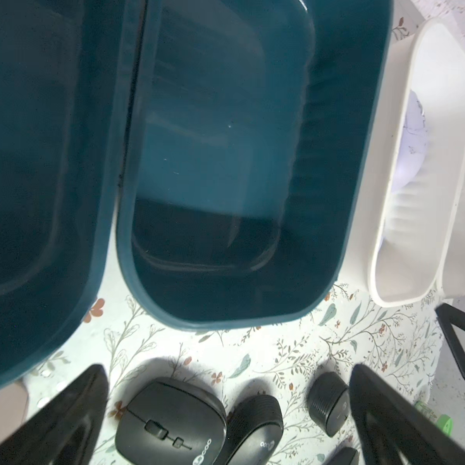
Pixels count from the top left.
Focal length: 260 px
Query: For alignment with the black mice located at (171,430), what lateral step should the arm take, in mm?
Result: Left: 43 millimeters
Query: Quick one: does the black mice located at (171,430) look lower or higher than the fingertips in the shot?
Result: Lower
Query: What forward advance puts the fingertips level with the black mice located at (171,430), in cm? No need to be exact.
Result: 4 centimeters
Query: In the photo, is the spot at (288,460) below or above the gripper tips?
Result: Below
